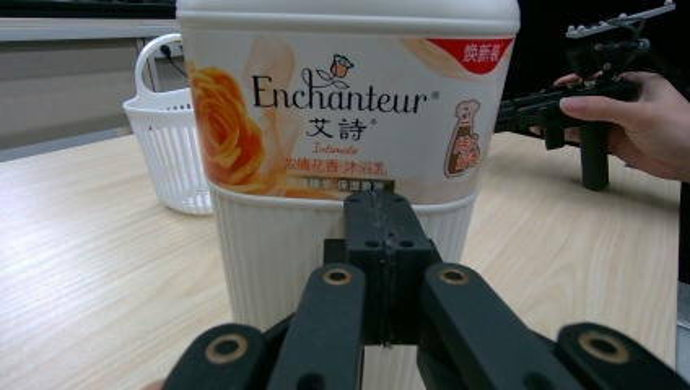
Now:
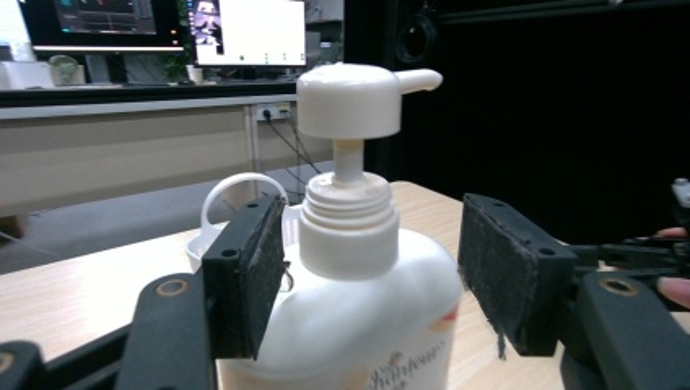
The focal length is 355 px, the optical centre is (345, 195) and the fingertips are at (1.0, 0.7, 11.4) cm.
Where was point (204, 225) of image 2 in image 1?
[141, 92]
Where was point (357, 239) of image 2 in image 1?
out of view
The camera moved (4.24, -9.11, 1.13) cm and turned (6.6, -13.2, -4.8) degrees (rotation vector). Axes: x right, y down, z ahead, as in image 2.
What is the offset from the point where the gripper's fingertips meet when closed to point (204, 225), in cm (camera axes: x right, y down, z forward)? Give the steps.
Match in image 1: (141, 92)
Lens distortion: small
With the camera's turn undone = (141, 92) rotated by (-6.6, 13.2, 4.8) degrees = (249, 131)
Parallax in y = 131 - 225 = -94 px
Pixels from centre = 131 - 195 = -64 px
Depth = (focal length * move down - pixels from centre * move ahead) / parallax = (355 * (-9.11) - (-64) * 1.13) / (-94) = (-3234.05 - (-72.32)) / (-94) = -3161.73 / (-94) = 33.6 cm
Right of the camera = (x - centre x) * depth / focal length = (204 - 345) * 33.6 / 355 = -13.3 cm
Down from the camera = (y - centre y) * depth / focal length = (225 - 195) * 33.6 / 355 = 2.8 cm
Offset = (right, down, depth) - fingertips = (-13.3, 2.8, 33.6) - (1.0, 0.7, 11.4) = (-14.3, 2.1, 22.2) cm
Between the fingers? no
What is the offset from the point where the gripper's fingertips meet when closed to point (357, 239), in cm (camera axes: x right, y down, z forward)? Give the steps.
Match in image 1: out of view, so can't triangulate
Depth by eye ~ 11.4 cm
Right of the camera = (x - centre x) * depth / focal length = (357 - 345) * 11.4 / 355 = 0.4 cm
Down from the camera = (y - centre y) * depth / focal length = (239 - 195) * 11.4 / 355 = 1.4 cm
Offset = (right, down, depth) - fingertips = (0.4, 1.4, 11.4) - (1.0, 0.7, 11.4) = (-0.6, 0.7, 0.0) cm
Between the fingers? yes
